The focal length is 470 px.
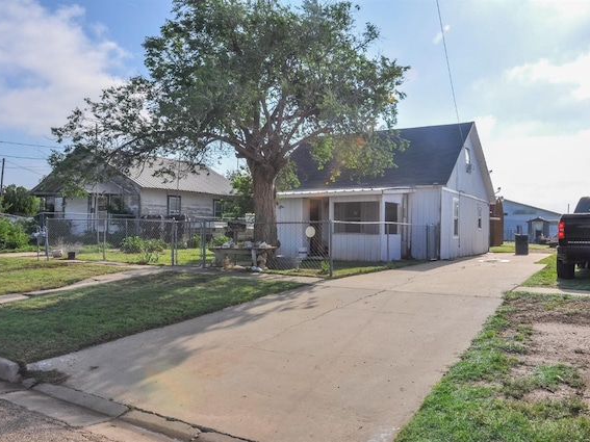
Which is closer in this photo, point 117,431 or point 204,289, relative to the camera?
point 117,431

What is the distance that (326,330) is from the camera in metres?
6.40

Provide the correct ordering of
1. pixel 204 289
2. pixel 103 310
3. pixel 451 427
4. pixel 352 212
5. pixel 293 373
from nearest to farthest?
pixel 451 427
pixel 293 373
pixel 103 310
pixel 204 289
pixel 352 212

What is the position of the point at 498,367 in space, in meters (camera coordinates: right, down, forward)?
(1.97, 1.42, 4.55)

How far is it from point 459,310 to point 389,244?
8.87 metres

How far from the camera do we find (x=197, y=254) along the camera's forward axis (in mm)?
19024

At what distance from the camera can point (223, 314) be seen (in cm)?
749

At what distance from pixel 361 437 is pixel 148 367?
8.76 feet

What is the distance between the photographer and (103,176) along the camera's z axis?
1229 centimetres

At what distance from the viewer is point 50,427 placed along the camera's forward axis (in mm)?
3766

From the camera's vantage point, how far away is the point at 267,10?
37.8 ft

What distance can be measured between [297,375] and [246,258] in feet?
39.2

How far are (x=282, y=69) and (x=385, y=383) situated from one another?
9328 mm

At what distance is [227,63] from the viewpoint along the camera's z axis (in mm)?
10883

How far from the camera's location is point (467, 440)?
3139 millimetres

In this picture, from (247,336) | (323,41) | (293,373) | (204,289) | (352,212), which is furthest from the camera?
(352,212)

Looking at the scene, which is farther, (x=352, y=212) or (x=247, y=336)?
(x=352, y=212)

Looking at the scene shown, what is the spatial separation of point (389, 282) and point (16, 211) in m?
33.2

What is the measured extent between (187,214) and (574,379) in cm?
2845

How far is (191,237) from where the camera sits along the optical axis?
24.4 m

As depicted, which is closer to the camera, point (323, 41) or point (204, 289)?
point (204, 289)

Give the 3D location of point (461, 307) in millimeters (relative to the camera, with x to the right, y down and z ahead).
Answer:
(2702, 1401, 7629)

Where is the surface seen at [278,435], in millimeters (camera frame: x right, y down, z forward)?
(-125, 1606, 3509)
